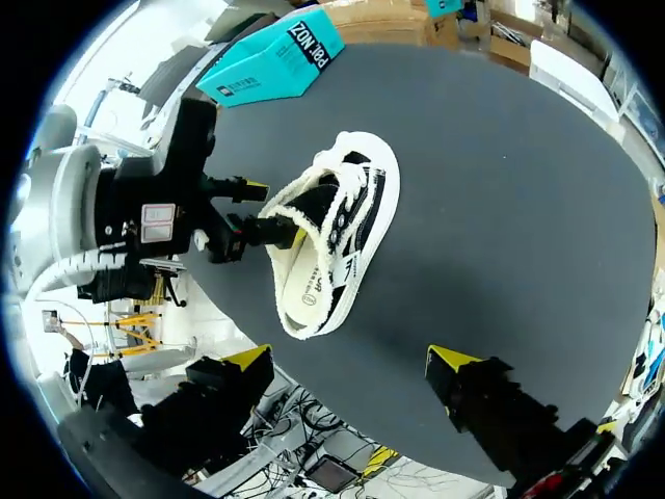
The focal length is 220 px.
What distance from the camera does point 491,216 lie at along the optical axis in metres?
0.218

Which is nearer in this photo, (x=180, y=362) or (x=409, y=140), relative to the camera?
(x=409, y=140)

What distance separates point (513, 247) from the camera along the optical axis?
20.4cm

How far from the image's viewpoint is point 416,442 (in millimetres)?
213

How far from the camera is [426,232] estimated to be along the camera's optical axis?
24.7cm

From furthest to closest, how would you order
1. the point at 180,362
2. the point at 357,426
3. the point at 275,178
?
the point at 180,362 > the point at 275,178 > the point at 357,426

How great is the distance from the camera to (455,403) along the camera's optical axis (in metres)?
0.065

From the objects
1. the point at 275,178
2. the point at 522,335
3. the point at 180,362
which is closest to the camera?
the point at 522,335

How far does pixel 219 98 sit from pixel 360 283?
654 mm

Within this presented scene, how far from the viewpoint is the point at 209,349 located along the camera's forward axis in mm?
1491

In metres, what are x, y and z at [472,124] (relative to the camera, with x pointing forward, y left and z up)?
(0.232, -0.186, 0.207)

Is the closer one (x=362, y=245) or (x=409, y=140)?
(x=362, y=245)

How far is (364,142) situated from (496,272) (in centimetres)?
21.6

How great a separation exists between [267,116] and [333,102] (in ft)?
0.546

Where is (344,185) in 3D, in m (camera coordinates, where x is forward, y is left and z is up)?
(0.198, 0.001, 0.075)

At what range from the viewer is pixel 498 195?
216mm

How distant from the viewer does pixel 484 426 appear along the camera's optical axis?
0.044 m

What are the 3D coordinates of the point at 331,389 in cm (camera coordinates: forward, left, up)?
(26.5, 1.9, -17.1)

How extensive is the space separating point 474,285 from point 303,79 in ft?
1.608

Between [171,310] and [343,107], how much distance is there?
8.385 feet

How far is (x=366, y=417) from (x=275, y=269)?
0.748ft

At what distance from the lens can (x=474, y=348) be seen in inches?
8.25

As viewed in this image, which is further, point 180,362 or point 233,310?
point 180,362
